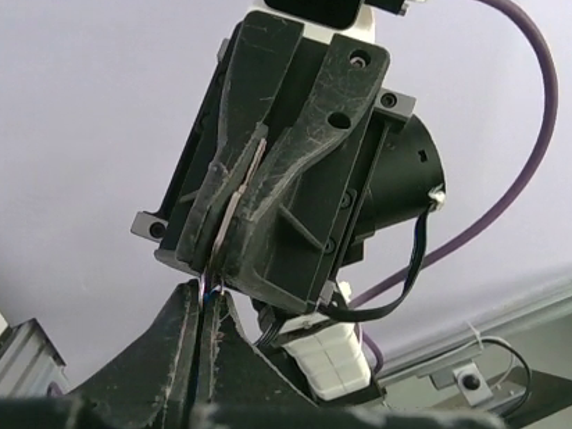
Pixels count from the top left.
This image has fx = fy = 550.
Need depth of pixel x=175, y=364 from the camera.
Answer: 3.5 inches.
Between pixel x=125, y=13 and pixel x=321, y=413, which is at greater depth?
Answer: Pixel x=125, y=13.
Find the depth of pixel x=22, y=307.
Answer: 30.6 inches.
For this image, determine the depth of pixel x=501, y=185.
Answer: 30.9 inches.
So how far away from us is pixel x=18, y=313 in this picture?
Answer: 30.6 inches.
From where this photo was taken, how far away is pixel x=61, y=77?
Answer: 27.3 inches.
